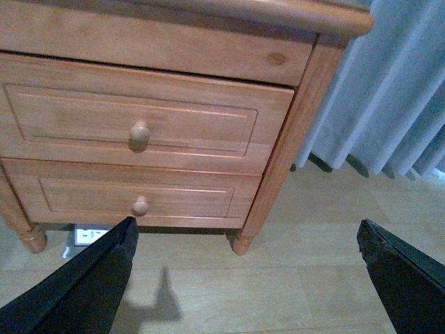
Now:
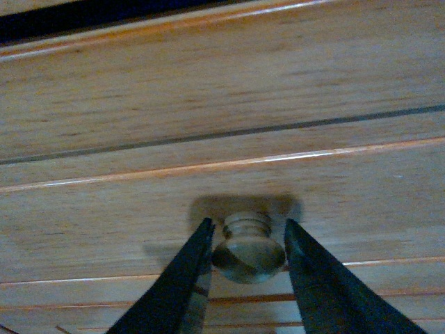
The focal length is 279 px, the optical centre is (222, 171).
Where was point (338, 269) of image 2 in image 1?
on the gripper
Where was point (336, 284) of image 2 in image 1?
on the gripper
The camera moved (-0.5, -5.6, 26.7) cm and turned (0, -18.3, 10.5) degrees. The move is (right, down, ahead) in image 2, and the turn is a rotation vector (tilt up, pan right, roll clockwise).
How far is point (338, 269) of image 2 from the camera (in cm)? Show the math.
Match in image 1: it moves with the camera, so can't triangulate
Estimated depth ≈ 7.3 cm
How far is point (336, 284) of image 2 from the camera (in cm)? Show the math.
Match in image 1: it moves with the camera, so can't triangulate
Estimated depth ≈ 6.8 cm
